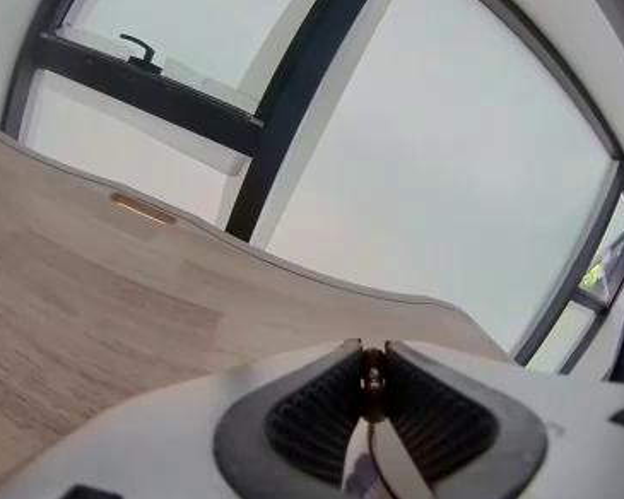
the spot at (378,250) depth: 35.5 inches
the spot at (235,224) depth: 28.7 inches
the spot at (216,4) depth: 22.2 inches
